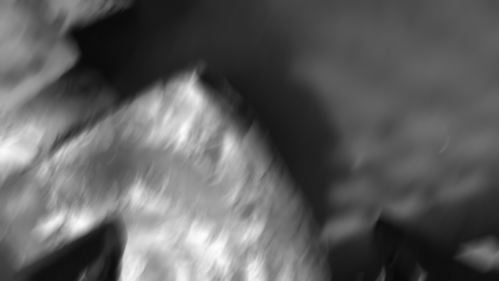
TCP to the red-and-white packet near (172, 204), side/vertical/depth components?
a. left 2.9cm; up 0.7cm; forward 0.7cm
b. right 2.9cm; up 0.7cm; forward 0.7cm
a
